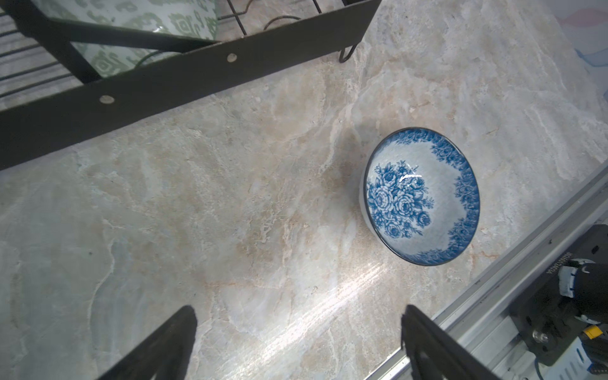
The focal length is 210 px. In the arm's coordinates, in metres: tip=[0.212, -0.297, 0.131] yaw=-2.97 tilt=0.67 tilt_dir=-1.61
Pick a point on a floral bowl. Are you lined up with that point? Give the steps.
Floral bowl: at (421, 197)
Going straight down, the gripper lands at: (276, 273)
Error right in the image: about 0.159 m
Error up in the image: about 0.074 m
Image right, in the arm's axes = (cos(yaw), sin(yaw)) = (cos(-2.97), sin(-2.97)) = (-0.985, -0.171)
Image up, in the arm's axes = (-sin(yaw), cos(yaw)) = (0.171, -0.985)
Move = error right * image right + error up * image up = 0.159 * (-0.985, -0.171) + 0.074 * (0.171, -0.985) = (-0.144, -0.100) m
Goal = tip + move = (0.212, -0.297) + (-0.144, -0.100) = (0.068, -0.397) m
Length of the move = sqrt((-0.144)^2 + (-0.100)^2) = 0.175 m
Lined up (within 0.02 m)? 0.175 >= 0.02, so no
